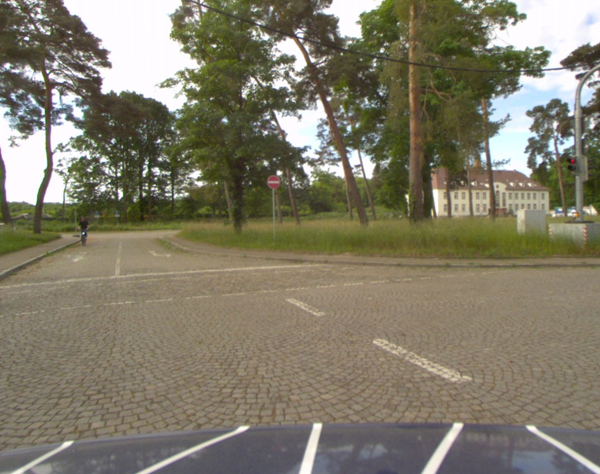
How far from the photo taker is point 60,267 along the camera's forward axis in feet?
50.8

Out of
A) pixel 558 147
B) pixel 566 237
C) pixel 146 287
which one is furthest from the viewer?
pixel 558 147

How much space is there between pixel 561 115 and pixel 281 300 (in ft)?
259

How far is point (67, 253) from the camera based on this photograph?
22.2 metres

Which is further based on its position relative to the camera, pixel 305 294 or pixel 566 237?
pixel 566 237

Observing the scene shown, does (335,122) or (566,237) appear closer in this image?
(566,237)

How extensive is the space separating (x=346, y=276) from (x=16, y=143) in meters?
35.8

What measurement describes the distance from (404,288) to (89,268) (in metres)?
11.0

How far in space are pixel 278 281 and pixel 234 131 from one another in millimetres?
10708

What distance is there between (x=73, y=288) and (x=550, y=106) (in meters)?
80.1

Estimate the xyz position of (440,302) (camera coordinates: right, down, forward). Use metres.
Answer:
(2.76, 1.26, 8.02)

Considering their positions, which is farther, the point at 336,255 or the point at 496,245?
the point at 336,255

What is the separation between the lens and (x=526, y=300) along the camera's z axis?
7.92 meters

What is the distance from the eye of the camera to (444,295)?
8.72 metres

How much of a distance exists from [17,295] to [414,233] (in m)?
12.6

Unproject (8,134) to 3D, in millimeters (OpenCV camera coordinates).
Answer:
(-24273, -8635, 35690)

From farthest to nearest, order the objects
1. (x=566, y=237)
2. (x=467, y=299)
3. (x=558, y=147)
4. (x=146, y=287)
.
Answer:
(x=558, y=147)
(x=566, y=237)
(x=146, y=287)
(x=467, y=299)

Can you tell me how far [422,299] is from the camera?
27.4 feet

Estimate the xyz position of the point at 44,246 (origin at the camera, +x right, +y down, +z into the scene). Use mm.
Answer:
(-15293, 500, 25981)

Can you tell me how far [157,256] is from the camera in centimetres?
1900

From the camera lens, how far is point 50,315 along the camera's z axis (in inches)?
305

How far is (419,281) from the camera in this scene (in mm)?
10929

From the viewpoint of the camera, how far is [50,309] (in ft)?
27.4
